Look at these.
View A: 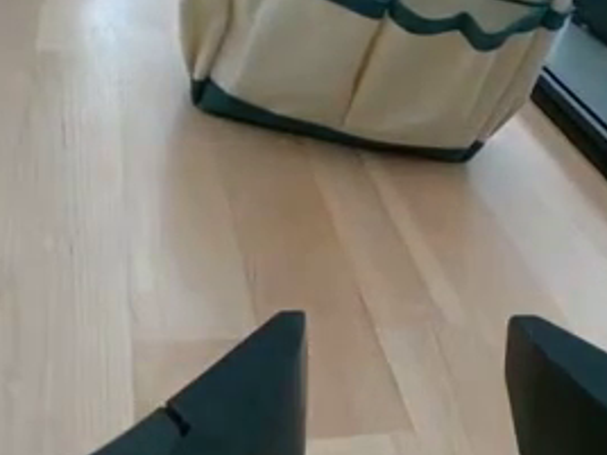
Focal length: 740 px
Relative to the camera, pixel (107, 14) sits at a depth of 49.8 centimetres.
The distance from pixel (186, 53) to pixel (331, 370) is 20.8 centimetres.
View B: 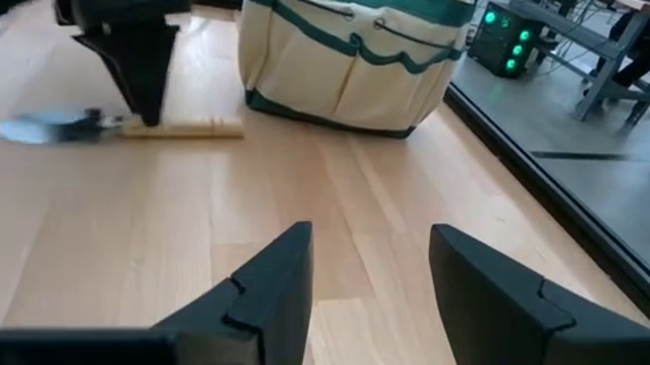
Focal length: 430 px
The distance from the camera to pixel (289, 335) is 7.8 centimetres.
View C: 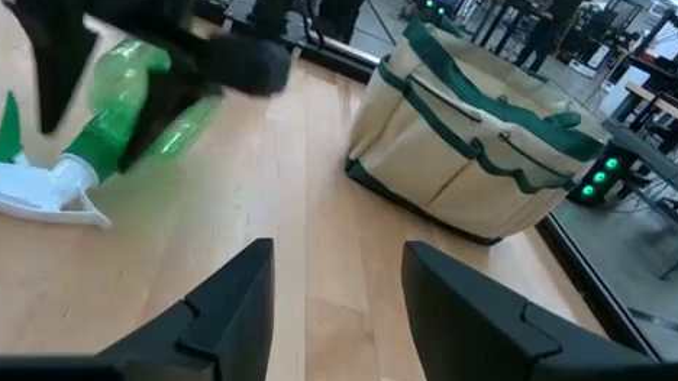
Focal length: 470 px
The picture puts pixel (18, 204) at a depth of 25.2 centimetres.
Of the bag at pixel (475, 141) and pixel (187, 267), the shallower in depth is pixel (187, 267).
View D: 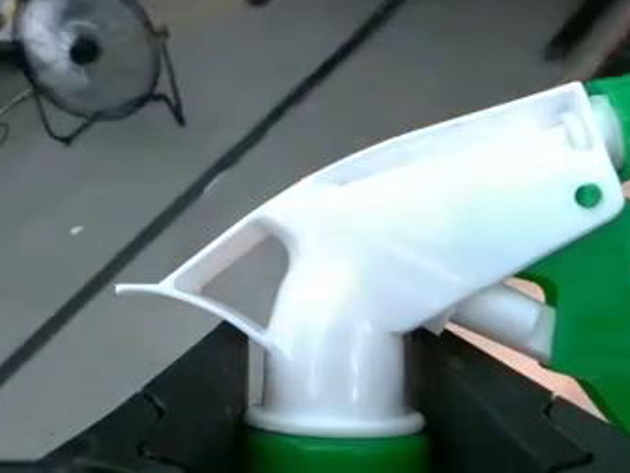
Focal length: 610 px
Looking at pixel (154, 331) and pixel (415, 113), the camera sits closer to pixel (154, 331).
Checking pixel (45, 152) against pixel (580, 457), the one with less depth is pixel (580, 457).
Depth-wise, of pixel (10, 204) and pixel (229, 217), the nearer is pixel (229, 217).
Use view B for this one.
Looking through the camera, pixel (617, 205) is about 211.0 centimetres away.
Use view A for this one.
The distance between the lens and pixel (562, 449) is 8.2 centimetres.
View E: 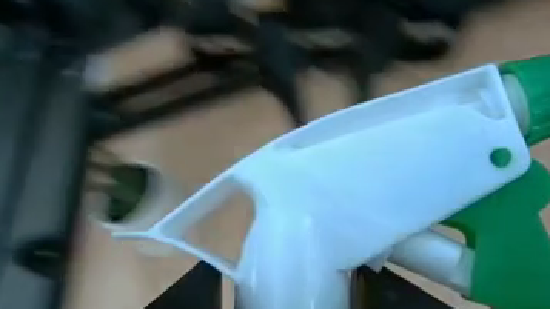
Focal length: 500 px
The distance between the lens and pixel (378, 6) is 32.2 centimetres.
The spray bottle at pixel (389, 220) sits 8.5 centimetres from the camera.
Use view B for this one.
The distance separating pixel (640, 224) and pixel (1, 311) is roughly 246.8 centimetres.
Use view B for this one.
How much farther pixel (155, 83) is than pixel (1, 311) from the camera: 9.9 centimetres.
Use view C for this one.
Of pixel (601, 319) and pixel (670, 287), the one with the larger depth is pixel (670, 287).
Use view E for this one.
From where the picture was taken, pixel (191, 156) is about 55.6 centimetres away.
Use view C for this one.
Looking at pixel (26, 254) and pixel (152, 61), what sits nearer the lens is pixel (26, 254).
